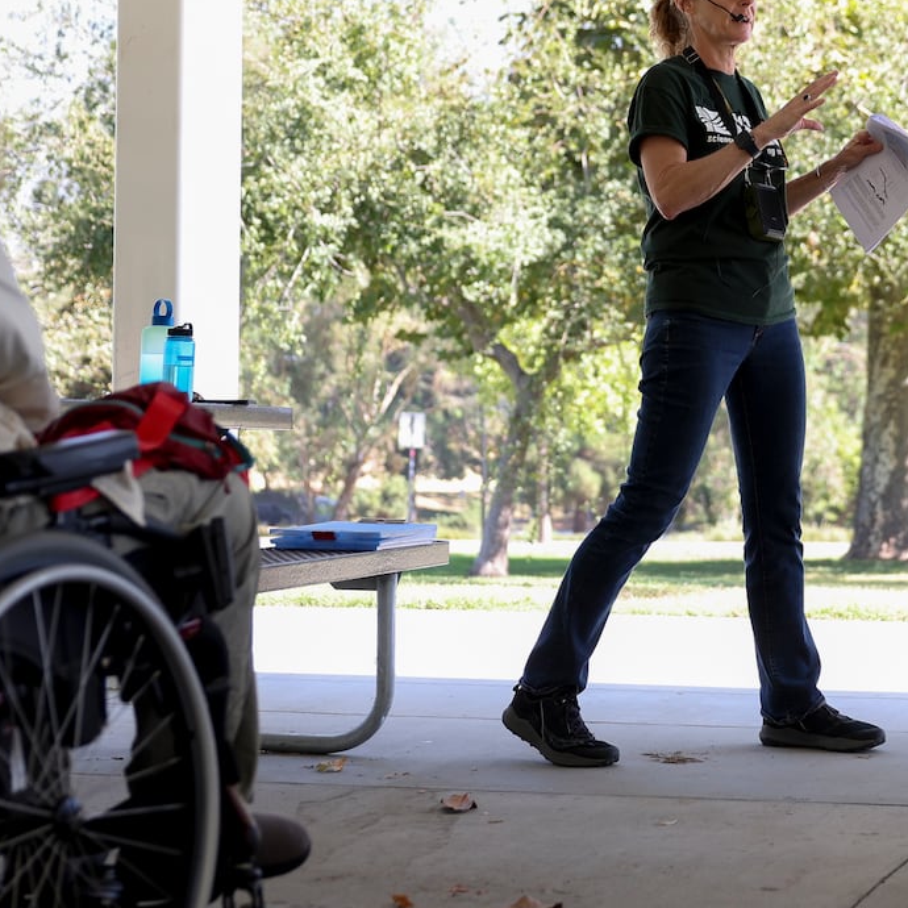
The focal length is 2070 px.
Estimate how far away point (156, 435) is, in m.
2.434
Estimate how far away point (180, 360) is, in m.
4.652
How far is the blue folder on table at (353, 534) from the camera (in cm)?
426.6
